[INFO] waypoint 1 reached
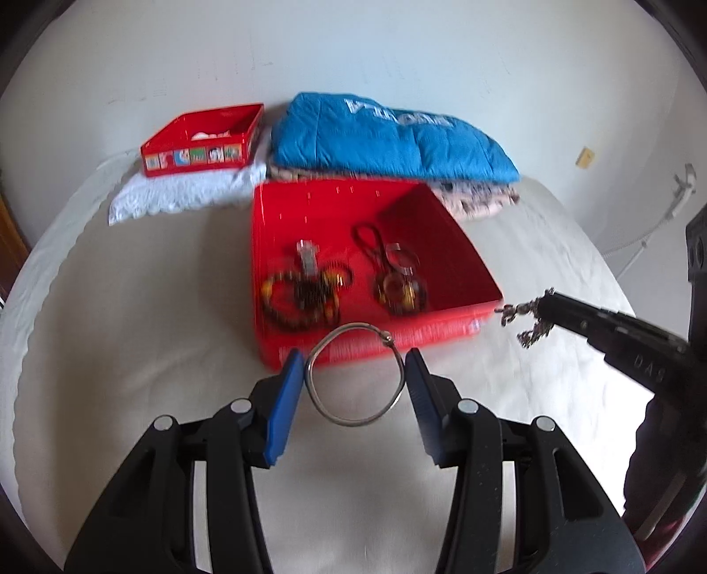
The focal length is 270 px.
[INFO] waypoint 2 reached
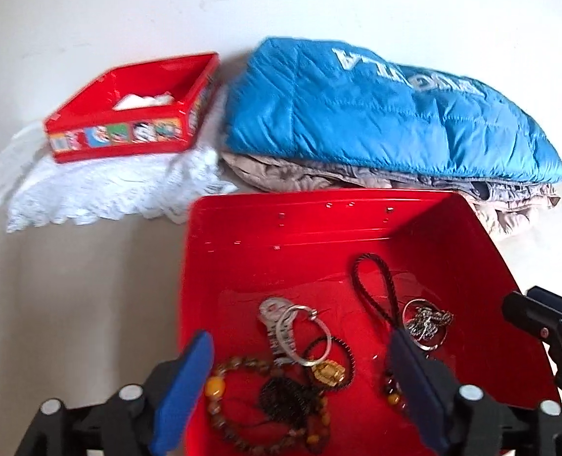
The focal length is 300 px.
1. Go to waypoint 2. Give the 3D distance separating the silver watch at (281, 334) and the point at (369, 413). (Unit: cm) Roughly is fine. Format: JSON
{"value_cm": 9}
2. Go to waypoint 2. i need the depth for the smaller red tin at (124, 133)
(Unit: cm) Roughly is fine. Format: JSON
{"value_cm": 33}
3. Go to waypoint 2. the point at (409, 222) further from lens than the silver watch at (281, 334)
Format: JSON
{"value": true}
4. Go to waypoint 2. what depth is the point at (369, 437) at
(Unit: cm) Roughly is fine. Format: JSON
{"value_cm": 17}
